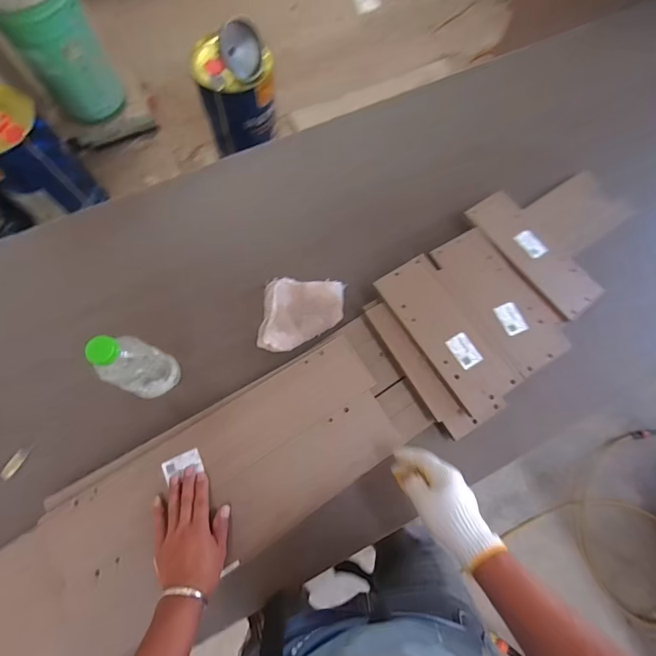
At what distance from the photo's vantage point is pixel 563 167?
3.897ft

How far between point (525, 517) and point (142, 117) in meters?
2.106

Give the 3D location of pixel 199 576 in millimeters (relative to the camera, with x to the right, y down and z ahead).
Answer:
(-175, 339, 526)

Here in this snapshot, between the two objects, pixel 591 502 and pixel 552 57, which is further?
pixel 591 502

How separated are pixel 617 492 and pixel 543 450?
24.4 centimetres

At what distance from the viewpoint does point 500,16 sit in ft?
5.595

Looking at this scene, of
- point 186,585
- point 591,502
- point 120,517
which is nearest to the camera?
point 186,585

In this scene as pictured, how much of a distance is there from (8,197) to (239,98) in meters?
0.808

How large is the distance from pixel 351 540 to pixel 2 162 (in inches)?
54.81

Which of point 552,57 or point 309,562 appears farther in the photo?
point 552,57

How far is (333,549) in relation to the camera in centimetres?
65.7

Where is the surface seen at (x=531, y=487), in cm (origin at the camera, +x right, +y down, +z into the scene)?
(69.5, 54.3, 131.8)

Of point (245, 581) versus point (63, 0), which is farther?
point (63, 0)

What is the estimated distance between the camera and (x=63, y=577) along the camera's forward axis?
574 mm

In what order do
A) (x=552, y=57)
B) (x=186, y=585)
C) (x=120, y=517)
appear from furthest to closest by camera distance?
1. (x=552, y=57)
2. (x=120, y=517)
3. (x=186, y=585)

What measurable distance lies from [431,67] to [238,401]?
64.59 inches

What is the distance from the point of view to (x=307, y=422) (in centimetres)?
65.9

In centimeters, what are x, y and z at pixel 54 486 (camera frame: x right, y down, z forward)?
(-47.5, 27.5, 67.0)

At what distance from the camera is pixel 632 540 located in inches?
47.48

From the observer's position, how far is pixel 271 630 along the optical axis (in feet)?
1.617

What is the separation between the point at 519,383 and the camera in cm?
68.2

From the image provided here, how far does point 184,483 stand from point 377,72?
183.1 cm

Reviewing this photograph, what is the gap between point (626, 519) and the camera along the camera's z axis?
1221 mm
